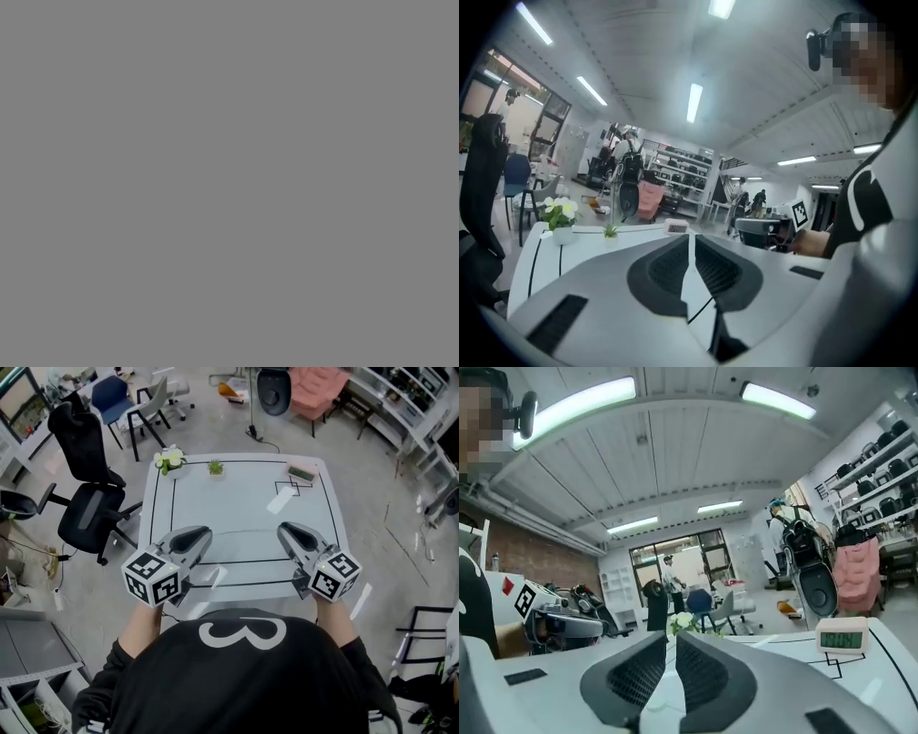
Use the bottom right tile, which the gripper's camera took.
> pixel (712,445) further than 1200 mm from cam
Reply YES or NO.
YES
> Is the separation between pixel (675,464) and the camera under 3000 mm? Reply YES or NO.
YES
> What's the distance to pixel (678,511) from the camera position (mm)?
Approximately 3751 mm.
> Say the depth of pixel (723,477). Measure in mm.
It's roughly 2872 mm from the lens.
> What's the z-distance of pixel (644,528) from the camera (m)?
About 4.105 m from the camera.
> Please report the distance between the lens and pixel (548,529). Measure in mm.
Its depth is about 1769 mm.
